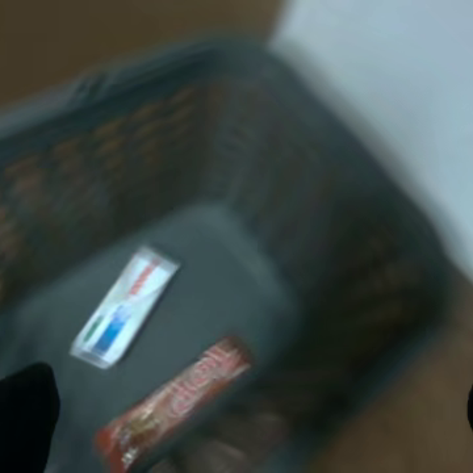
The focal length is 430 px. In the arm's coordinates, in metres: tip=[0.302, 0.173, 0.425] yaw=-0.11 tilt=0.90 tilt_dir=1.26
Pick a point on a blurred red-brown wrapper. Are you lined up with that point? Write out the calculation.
Blurred red-brown wrapper: pixel (176, 393)
Spot straight below the gripper: (166, 418)
Error right in the image ~ 0.008 m
Error up in the image ~ 0.025 m
Image right, in the arm's axes = (cos(yaw), sin(yaw)) = (cos(-0.11), sin(-0.11)) = (0.994, -0.110)
Image up, in the arm's axes = (-sin(yaw), cos(yaw)) = (0.110, 0.994)
Move = error right * image right + error up * image up = 0.008 * (0.994, -0.110) + 0.025 * (0.110, 0.994) = (0.011, 0.024) m
Goal = tip + move = (0.302, 0.173) + (0.011, 0.024) = (0.313, 0.197) m
Length of the move = sqrt(0.011**2 + 0.024**2) = 0.026 m
Lined up (within 0.02 m)? 0.026 >= 0.02, so no
